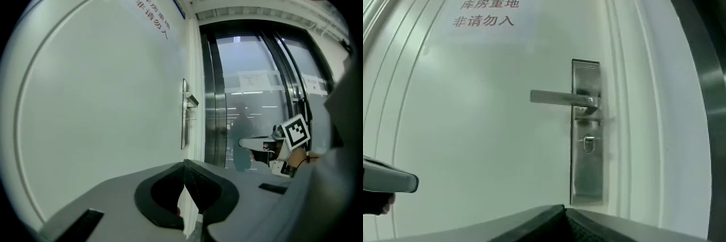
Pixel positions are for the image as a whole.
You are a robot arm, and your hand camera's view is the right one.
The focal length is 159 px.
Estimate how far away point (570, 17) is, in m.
0.407
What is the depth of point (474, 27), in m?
0.359
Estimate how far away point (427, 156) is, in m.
0.286
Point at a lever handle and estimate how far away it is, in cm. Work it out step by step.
Position in the image: (563, 100)
Endpoints: (530, 94), (599, 104)
Size in the image = √((599 − 530)² + (104 − 94)²) = 70 px
Actual size ≈ 13.2 cm
Depth = focal length × actual size ÷ size in the image = 159 × 13.2 ÷ 70 = 30.0 cm
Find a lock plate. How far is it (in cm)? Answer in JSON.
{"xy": [587, 128], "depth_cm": 34.4}
